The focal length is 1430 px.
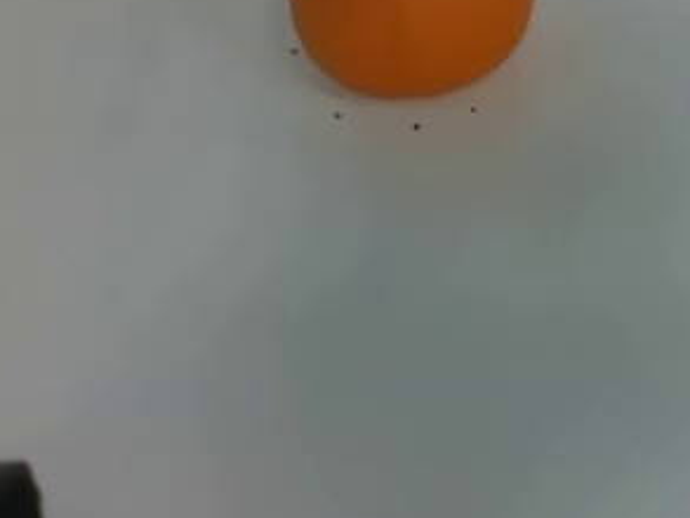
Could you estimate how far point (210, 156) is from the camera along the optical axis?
510mm

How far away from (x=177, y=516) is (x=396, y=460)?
0.064 m

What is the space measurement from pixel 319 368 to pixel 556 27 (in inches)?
6.84

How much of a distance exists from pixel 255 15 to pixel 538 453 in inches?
8.79

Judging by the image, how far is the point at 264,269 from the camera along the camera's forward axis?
475mm

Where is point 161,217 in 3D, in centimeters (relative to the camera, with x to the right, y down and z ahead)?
(-6.1, -1.4, 49.5)

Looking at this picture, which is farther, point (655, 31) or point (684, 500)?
point (655, 31)

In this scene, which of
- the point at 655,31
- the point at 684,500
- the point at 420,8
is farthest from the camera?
the point at 655,31

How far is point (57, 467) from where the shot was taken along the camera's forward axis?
0.437 meters

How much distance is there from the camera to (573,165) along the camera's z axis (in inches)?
19.26

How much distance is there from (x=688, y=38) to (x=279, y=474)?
0.228 meters

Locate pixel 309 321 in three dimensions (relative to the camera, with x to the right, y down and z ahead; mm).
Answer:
(-11, 20, 459)

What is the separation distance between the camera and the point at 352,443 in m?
0.429

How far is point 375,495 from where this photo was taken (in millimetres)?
417

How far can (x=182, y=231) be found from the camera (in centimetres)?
49.0

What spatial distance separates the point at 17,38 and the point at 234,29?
0.266 feet

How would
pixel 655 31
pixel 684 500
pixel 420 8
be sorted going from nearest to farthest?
pixel 684 500 → pixel 420 8 → pixel 655 31

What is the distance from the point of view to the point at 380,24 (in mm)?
468

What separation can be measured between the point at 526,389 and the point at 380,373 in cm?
4.5

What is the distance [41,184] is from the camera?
0.510m

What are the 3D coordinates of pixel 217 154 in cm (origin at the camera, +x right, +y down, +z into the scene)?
(-4.4, -3.7, 51.1)

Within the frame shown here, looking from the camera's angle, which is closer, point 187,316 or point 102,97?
point 187,316

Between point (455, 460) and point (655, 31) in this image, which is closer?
point (455, 460)
